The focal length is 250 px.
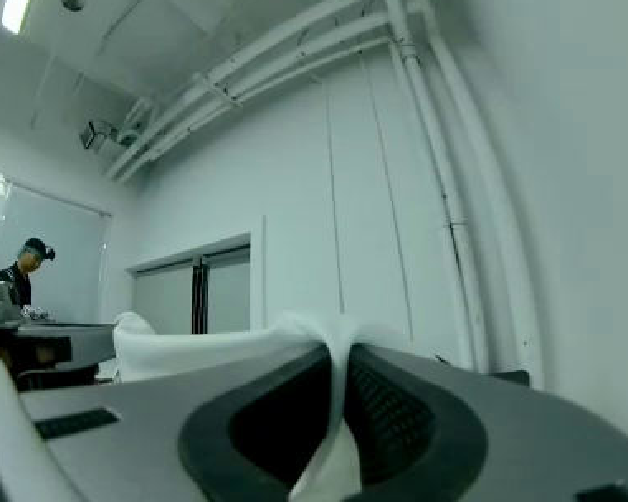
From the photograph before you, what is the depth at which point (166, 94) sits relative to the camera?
2199 millimetres

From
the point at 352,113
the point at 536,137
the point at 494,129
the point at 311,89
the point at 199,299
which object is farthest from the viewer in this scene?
the point at 199,299

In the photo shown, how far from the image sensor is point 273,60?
1347 millimetres

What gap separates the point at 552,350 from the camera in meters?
0.644

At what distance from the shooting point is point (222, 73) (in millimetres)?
1384

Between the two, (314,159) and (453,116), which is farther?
(314,159)

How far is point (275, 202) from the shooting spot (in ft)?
4.800

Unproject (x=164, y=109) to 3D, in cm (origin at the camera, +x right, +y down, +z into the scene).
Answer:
(-148.1, -130.4, 203.7)

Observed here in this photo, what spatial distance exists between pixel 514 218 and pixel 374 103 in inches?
37.41

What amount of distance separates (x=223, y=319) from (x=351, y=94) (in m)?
1.735

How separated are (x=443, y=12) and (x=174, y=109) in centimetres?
206.5

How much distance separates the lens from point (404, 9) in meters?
0.895

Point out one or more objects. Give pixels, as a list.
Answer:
- cloth (311, 501)

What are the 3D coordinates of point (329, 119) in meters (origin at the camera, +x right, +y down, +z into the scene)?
(0.080, -0.777, 1.355)

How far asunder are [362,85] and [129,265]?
2.876 metres

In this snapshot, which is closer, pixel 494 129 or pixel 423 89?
pixel 494 129

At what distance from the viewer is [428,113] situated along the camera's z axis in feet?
3.183

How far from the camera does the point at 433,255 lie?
37.10 inches
